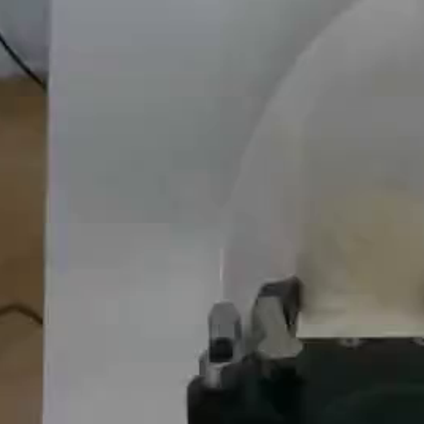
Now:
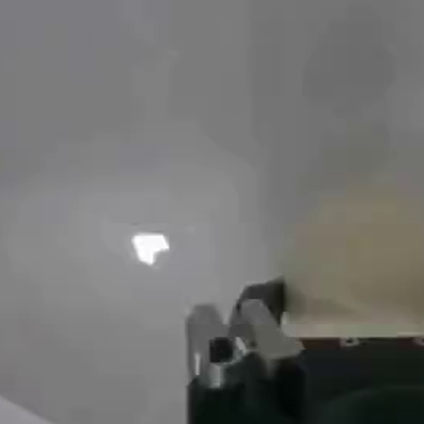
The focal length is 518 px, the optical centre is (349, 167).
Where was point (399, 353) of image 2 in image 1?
on the gripper
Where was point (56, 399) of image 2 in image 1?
out of view
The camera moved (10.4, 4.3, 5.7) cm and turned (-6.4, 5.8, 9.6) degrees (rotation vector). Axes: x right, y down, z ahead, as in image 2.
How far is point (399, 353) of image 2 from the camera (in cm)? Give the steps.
Match in image 1: it moves with the camera, so can't triangulate
Depth by eye ≈ 12.9 cm
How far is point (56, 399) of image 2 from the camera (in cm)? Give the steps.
Match in image 1: out of view, so can't triangulate
Depth by eye ≈ 20.2 cm
